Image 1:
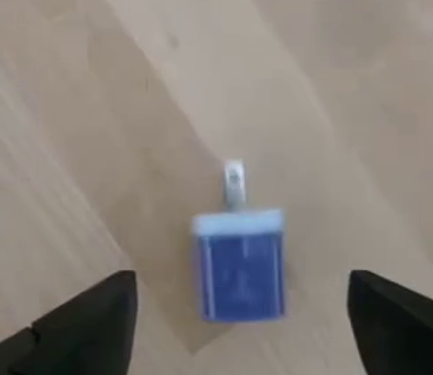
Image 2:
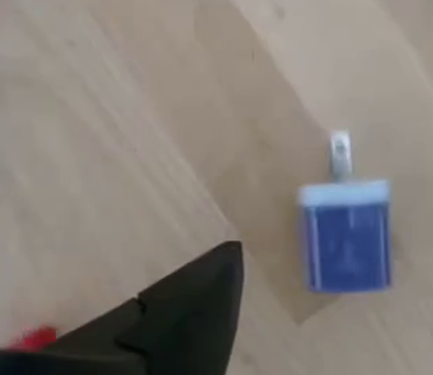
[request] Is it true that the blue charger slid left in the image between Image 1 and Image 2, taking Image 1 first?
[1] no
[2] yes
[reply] 1
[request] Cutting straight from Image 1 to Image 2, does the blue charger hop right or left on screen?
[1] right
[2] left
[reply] 1
